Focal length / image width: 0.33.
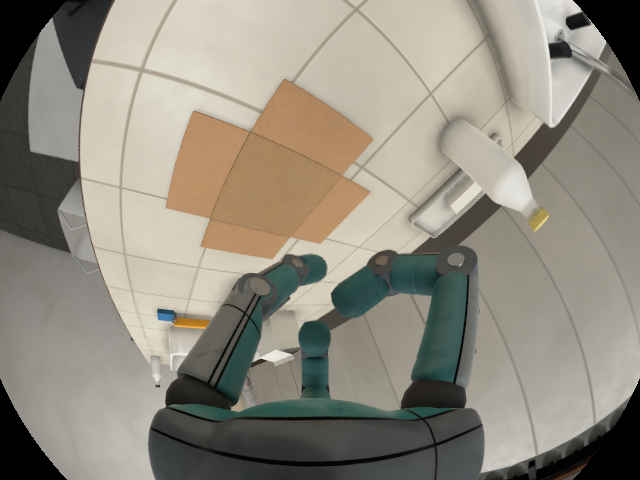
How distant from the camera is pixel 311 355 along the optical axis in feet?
0.363

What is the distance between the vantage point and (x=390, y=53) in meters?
0.157

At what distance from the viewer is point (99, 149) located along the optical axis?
0.128 m

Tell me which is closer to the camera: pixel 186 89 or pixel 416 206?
pixel 186 89

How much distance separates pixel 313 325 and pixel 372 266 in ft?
0.145

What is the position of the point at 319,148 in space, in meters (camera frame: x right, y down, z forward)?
(-0.001, -0.111, 0.239)

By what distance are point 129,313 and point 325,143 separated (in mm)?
669

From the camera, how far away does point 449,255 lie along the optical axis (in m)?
0.071

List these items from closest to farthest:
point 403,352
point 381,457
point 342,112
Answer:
point 381,457 < point 342,112 < point 403,352

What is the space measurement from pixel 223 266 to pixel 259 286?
0.332 metres

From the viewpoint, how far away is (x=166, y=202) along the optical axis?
225 mm

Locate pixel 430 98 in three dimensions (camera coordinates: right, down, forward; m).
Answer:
(0.150, -0.192, 0.212)

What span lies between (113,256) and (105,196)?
0.144m

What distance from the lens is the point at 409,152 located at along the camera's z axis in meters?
0.283

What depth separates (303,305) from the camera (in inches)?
25.60

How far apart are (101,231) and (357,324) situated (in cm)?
81.5

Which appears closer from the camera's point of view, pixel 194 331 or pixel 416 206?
pixel 416 206

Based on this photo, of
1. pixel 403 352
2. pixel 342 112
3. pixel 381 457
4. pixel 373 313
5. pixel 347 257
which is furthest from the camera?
pixel 373 313

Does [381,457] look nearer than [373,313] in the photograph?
Yes

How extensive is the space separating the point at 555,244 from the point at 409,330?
20.48 inches

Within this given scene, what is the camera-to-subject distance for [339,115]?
0.688ft

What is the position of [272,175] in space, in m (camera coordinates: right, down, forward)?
(-0.060, -0.081, 0.250)

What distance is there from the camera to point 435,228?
1.657 ft
